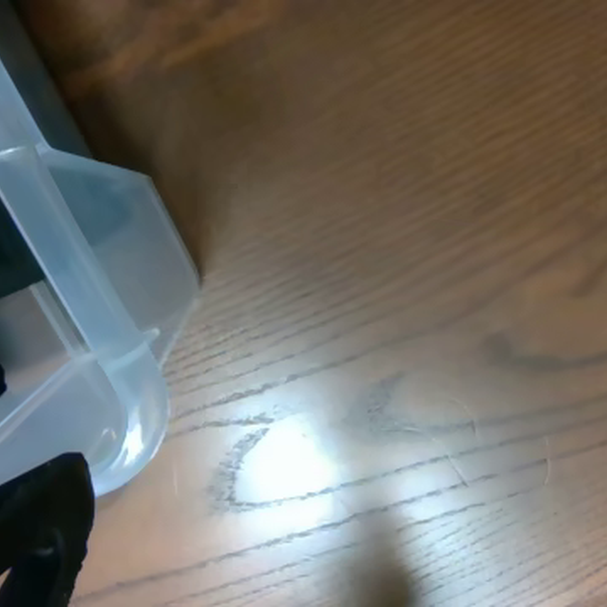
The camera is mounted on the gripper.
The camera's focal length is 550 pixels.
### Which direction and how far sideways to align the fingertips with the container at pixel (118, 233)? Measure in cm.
11.5 centimeters to the left

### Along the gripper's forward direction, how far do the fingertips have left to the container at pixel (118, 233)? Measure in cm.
17.2 centimeters

